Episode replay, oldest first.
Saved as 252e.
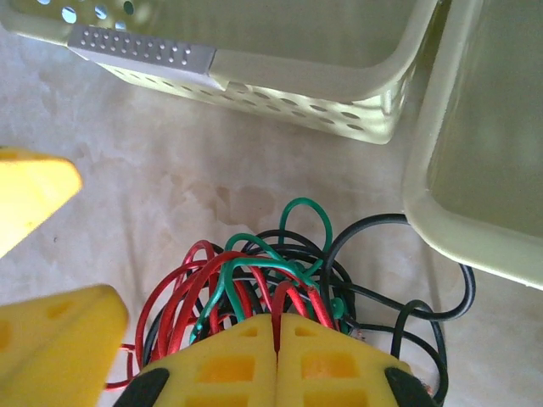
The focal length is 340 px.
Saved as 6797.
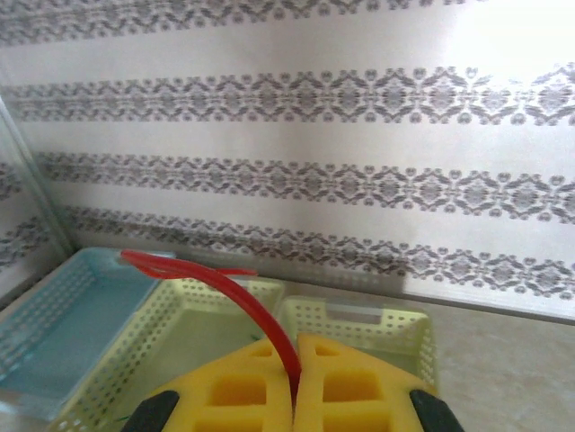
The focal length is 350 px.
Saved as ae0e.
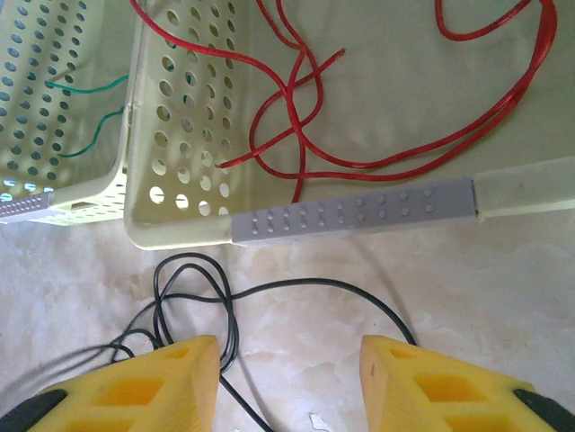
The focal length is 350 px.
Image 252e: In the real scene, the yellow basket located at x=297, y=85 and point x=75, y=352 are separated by 92 mm, point to point.
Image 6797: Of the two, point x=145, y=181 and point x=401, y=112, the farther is point x=145, y=181.
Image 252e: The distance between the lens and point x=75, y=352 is 73 mm.
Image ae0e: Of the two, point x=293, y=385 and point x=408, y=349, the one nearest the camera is point x=408, y=349.
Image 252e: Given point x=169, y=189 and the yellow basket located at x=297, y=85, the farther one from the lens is point x=169, y=189.
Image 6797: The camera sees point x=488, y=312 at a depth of 574 mm.
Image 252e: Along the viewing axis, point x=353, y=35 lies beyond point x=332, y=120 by 27 mm.
